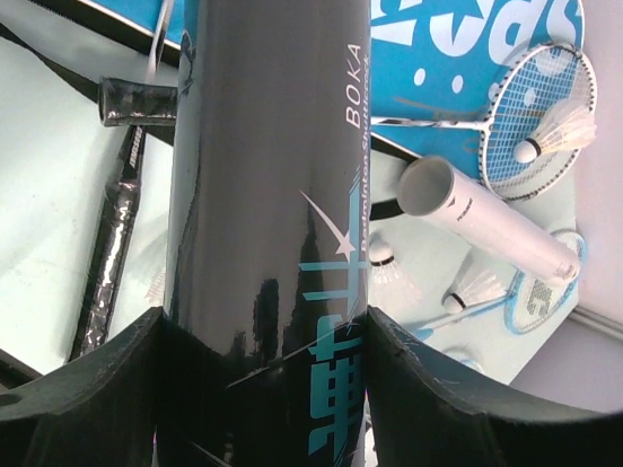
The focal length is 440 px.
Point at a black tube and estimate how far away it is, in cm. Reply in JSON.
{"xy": [261, 440], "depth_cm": 11.1}
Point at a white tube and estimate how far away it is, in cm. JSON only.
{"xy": [436, 193], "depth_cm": 44.7}
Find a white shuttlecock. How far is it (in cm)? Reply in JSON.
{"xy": [567, 128], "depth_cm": 51.8}
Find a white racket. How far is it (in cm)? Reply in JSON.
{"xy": [554, 73], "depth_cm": 54.2}
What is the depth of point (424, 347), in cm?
10.5
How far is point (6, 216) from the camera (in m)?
0.297
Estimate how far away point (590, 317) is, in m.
0.942
